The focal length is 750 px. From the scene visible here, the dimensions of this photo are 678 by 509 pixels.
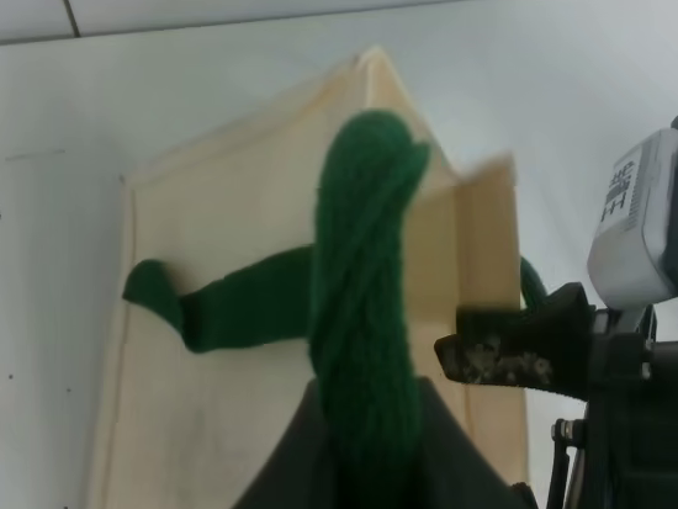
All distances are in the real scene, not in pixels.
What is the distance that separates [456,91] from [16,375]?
34.5 cm

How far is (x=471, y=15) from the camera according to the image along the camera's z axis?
549 mm

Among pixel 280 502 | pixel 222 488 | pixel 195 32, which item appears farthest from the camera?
pixel 195 32

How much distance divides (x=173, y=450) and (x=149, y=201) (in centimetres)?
15.7

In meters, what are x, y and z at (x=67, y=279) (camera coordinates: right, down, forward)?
(-0.168, 0.015, 0.469)

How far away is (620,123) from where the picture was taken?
551 millimetres

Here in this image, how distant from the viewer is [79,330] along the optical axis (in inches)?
18.28

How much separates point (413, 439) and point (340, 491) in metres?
0.012

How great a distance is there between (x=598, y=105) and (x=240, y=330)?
32.2 cm

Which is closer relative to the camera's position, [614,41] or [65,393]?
[65,393]

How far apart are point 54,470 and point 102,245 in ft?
0.448

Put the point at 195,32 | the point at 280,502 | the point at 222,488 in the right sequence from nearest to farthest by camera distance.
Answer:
1. the point at 280,502
2. the point at 222,488
3. the point at 195,32

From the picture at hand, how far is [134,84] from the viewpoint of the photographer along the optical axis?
500 millimetres

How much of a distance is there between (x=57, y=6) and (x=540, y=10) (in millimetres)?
338

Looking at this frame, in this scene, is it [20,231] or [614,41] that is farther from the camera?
[614,41]

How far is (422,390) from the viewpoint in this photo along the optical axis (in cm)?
11.3

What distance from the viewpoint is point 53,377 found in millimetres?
457

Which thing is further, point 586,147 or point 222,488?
point 586,147

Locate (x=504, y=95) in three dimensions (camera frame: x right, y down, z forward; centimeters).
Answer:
(12.0, -11.5, 54.1)

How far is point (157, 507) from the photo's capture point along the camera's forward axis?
17.24 inches

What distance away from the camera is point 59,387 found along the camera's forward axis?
45.6 cm

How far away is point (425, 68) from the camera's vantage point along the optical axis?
0.535 metres

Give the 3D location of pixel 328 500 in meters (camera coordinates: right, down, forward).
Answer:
(-0.001, 0.028, 0.086)
